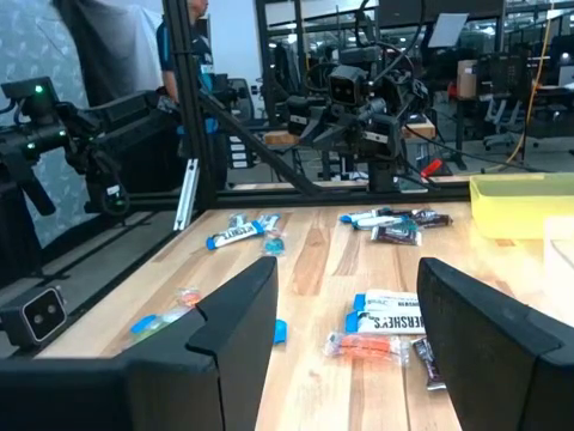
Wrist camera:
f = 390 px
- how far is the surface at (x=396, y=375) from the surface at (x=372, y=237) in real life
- Approx. 0.28 metres.
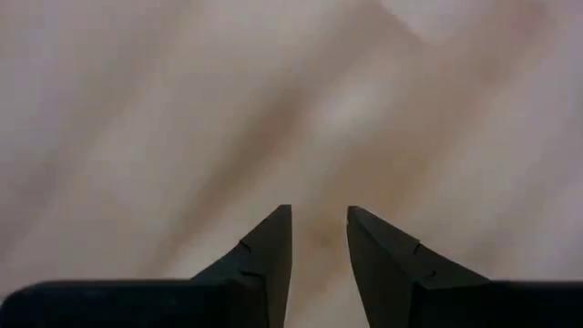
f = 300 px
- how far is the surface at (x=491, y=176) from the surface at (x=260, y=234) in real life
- Approx. 0.13 metres.
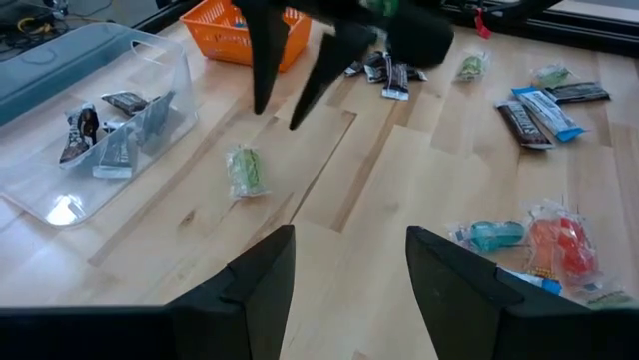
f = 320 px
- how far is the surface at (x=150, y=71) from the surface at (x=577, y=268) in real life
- Approx. 0.51 metres.
